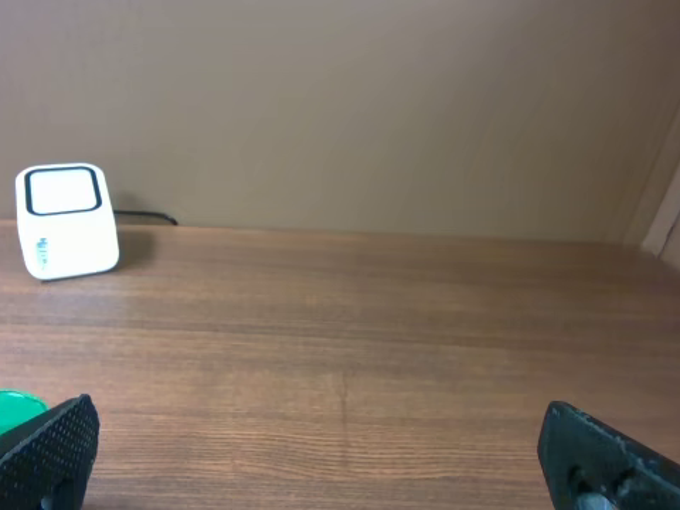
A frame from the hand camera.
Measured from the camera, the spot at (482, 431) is 34.0 centimetres away.
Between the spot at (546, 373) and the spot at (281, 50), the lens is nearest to the spot at (546, 373).
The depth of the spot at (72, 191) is 48.3 centimetres.
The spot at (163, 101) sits 54.3 centimetres from the camera.
